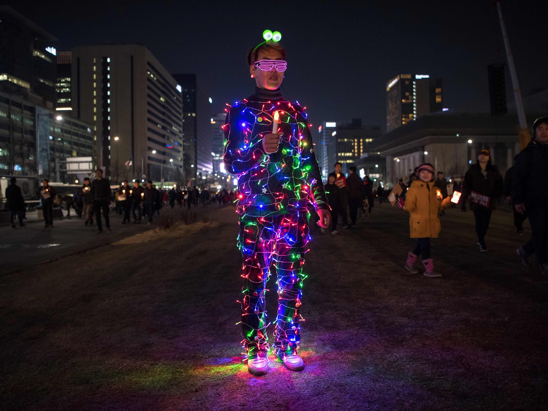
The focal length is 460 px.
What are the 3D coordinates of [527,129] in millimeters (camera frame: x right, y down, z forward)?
(11988, -3611, 21755)

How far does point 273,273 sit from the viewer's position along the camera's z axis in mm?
6919

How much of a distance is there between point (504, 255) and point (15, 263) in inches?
335

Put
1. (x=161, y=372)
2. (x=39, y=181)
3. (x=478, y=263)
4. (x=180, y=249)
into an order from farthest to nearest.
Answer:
(x=39, y=181)
(x=180, y=249)
(x=478, y=263)
(x=161, y=372)

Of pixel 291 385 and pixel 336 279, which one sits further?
pixel 336 279

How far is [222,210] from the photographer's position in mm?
33542

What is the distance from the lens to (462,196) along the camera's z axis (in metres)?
8.62

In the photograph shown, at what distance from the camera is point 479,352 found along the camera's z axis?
10.7ft

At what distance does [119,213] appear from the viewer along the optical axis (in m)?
27.7

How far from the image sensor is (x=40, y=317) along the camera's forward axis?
4.49 m

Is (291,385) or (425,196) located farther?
(425,196)

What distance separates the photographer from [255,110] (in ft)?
10.2

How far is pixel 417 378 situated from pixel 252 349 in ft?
3.48

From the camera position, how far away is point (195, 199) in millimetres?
41307

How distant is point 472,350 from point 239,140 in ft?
7.33

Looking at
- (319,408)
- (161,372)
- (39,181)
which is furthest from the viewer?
(39,181)

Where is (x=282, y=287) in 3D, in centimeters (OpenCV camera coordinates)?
(6, 56, 313)

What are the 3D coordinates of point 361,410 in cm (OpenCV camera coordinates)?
(46, 108, 242)

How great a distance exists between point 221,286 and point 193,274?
1.08 m

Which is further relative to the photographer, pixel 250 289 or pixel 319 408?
pixel 250 289

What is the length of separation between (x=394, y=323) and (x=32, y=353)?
2.96 metres

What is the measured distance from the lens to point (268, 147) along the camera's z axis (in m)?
2.89

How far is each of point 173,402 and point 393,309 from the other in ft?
8.67
